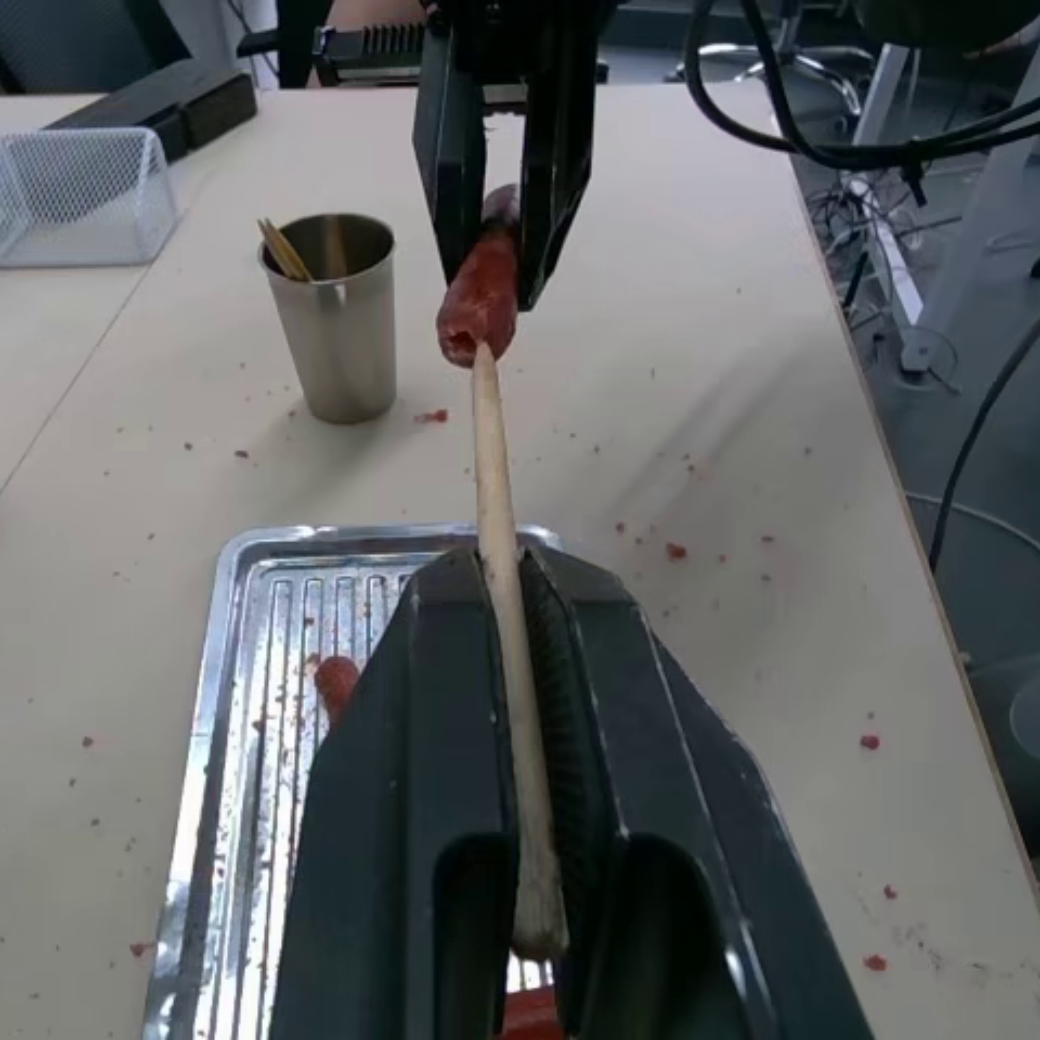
Input: What gripper opening do I need for the small grey tapered metal cup at pixel <339, 315>?
Output: around 0.050 m
Input: What's the depth of the dark reddish sausage at pixel <477, 313> in this frame?
Output: around 0.163 m
Input: What is the true length of the small grey tapered metal cup at pixel <339, 315>, not its size in pixels?
Output: around 0.093 m
Input: Compare the wooden skewer at pixel <540, 919> with the small grey tapered metal cup at pixel <339, 315>: which one is closer to the camera?
Output: the wooden skewer
